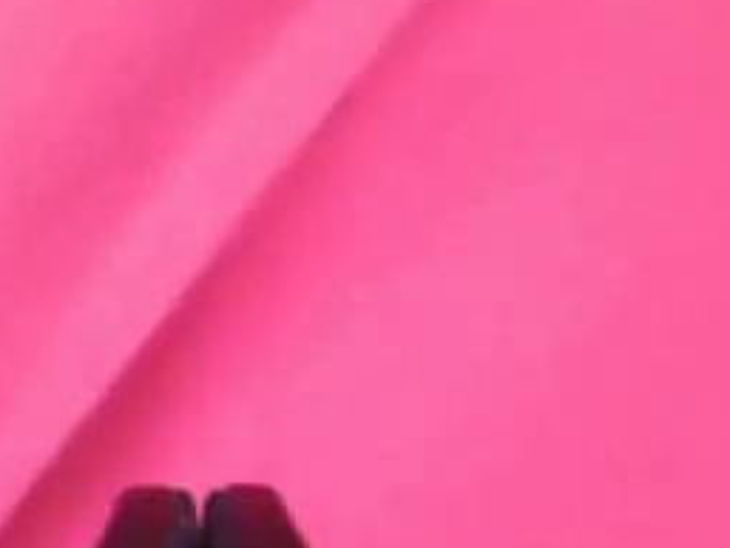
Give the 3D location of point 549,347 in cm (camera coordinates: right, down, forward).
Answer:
(2.7, 1.1, 21.1)

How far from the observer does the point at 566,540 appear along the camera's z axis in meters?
0.21

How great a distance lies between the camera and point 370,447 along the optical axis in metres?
0.21

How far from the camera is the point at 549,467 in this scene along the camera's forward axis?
8.26 inches

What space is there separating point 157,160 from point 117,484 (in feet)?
0.16

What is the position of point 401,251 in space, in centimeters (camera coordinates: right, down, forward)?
(0.5, -0.3, 21.1)

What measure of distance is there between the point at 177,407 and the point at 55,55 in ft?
0.18

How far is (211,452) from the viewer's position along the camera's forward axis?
20.5cm

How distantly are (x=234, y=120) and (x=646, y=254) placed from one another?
6.3 centimetres

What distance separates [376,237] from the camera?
211mm

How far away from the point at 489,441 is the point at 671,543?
29 millimetres

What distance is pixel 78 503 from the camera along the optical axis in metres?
0.20

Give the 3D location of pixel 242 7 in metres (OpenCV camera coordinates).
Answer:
(-0.018, -0.040, 0.208)

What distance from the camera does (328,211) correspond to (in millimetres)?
210

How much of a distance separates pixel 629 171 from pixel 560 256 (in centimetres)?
1.6

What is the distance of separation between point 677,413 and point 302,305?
56mm

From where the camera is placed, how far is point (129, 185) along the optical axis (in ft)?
0.67

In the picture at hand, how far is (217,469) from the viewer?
0.674ft
